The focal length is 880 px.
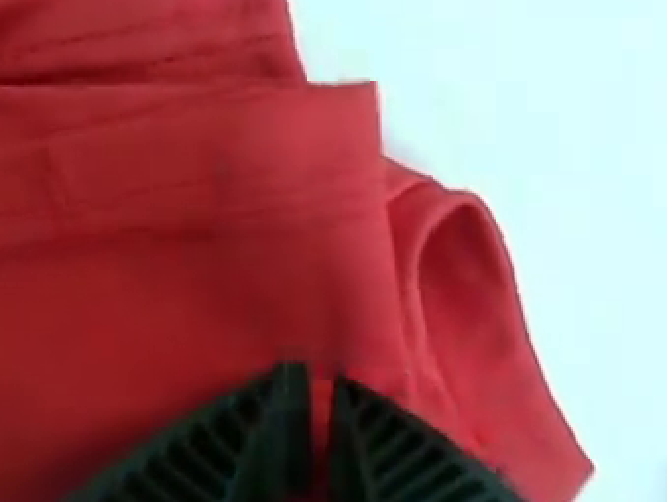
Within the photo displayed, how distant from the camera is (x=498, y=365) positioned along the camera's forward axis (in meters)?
0.144

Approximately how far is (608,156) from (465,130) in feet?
0.089

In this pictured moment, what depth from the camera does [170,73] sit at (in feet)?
0.449

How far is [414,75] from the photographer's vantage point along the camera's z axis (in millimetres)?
158

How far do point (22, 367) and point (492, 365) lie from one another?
73mm

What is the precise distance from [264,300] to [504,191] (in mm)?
52

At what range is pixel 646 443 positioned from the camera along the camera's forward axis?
0.516 feet

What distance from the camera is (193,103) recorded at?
131 millimetres

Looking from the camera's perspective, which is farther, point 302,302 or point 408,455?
point 302,302

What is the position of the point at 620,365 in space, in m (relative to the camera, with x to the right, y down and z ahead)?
(0.052, 0.021, 0.158)

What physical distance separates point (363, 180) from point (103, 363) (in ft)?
0.154

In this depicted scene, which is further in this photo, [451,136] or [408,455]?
[451,136]

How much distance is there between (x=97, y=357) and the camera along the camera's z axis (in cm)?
13.2

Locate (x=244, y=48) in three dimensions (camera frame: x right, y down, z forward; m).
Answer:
(-0.014, -0.031, 0.138)

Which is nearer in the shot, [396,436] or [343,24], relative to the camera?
[396,436]

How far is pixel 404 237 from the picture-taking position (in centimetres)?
13.6

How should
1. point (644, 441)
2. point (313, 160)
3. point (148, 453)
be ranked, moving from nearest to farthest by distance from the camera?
point (148, 453) → point (313, 160) → point (644, 441)

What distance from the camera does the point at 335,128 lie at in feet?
0.424

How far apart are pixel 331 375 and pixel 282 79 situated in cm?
4.6

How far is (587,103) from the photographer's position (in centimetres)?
16.1

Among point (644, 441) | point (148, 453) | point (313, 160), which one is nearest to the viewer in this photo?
point (148, 453)

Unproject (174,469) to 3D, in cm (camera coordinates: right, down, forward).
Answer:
(-1.9, 2.6, 10.6)

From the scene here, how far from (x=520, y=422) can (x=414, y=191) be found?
0.137 feet
